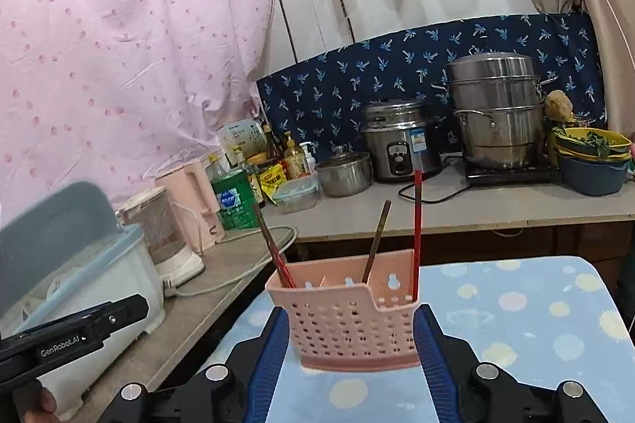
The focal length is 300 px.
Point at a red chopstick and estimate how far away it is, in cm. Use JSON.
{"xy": [415, 285], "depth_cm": 35.5}
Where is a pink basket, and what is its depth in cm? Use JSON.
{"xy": [347, 324], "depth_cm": 35.6}
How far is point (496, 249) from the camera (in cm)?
70.8
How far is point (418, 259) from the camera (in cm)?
34.6
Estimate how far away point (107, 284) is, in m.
0.368
